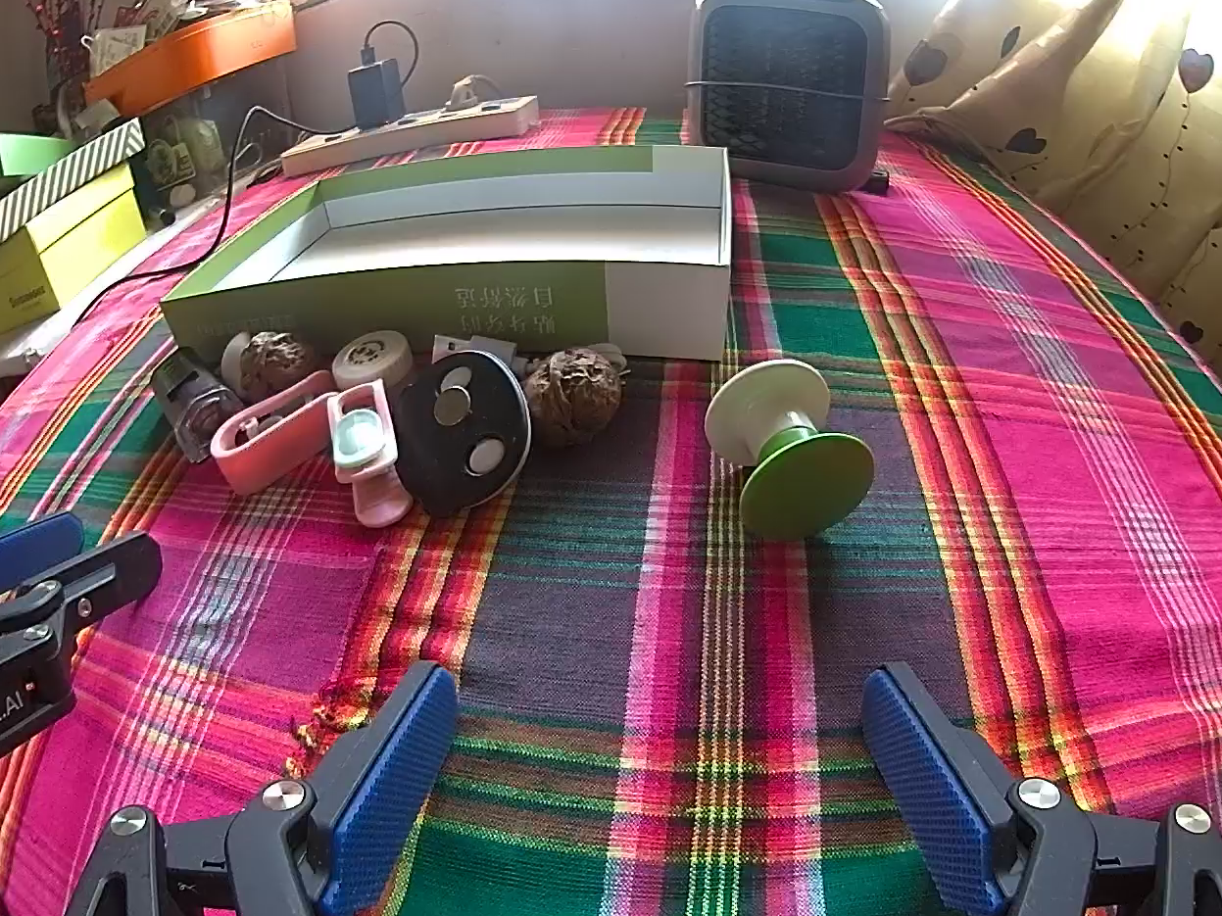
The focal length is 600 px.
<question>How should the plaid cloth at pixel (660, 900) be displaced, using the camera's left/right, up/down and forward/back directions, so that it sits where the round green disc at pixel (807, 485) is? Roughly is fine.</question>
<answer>0.03 m to the right, 0.07 m up, 0.04 m forward.</answer>
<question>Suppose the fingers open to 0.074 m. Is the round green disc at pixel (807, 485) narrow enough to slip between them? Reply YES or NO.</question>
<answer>YES.</answer>
